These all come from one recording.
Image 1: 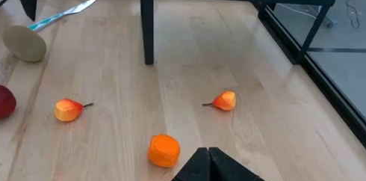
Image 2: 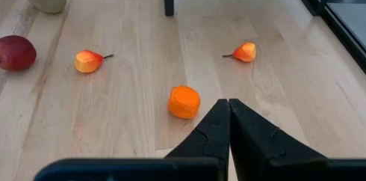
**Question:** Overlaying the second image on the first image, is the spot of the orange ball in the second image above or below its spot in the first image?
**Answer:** Above.

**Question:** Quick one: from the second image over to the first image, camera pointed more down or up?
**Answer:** Up.

